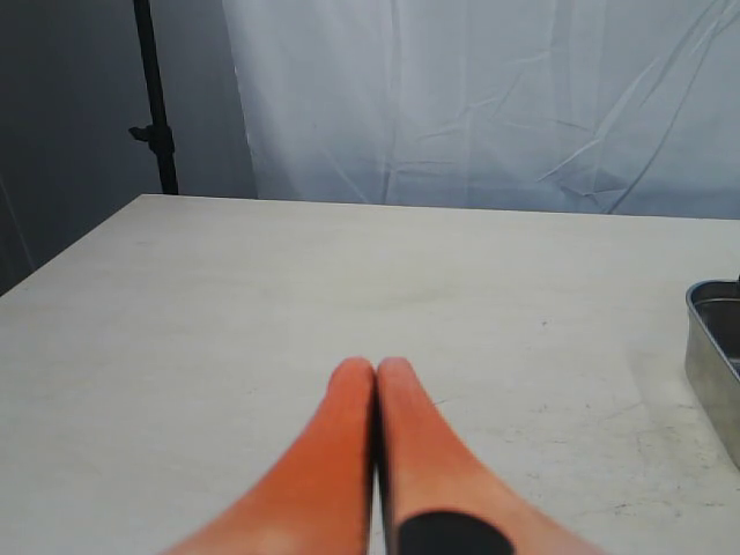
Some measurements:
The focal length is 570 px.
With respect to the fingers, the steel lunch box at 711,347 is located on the right.
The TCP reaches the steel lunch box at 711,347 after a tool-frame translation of 0.209 m to the right, 0.107 m down and 0.210 m forward.
